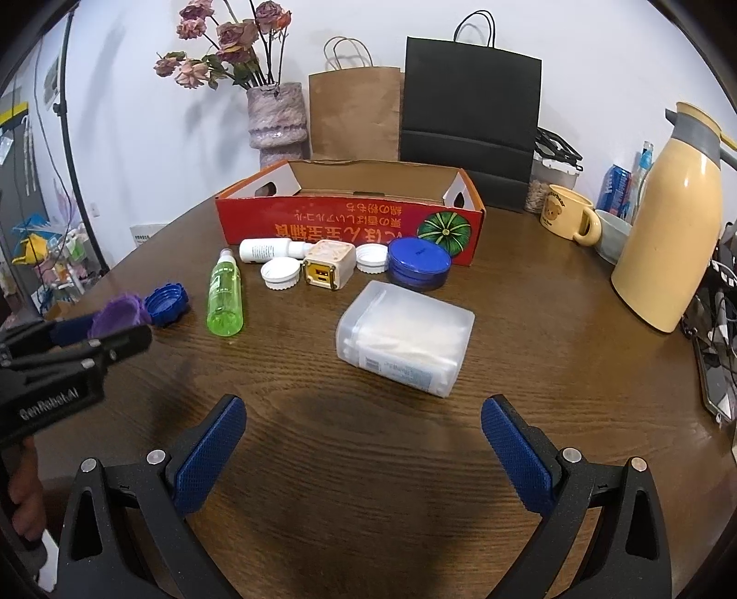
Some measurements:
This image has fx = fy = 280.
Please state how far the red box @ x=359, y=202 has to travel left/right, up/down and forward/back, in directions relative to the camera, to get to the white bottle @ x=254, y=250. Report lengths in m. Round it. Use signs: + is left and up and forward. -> [0.12, -0.05, 0.01]
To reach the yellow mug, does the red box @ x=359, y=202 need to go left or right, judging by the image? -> right
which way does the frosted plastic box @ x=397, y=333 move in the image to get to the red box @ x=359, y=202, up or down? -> up
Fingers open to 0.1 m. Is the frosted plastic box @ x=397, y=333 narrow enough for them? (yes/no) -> Yes.
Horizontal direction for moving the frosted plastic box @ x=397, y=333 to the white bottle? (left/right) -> left
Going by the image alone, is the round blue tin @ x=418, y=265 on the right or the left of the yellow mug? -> left
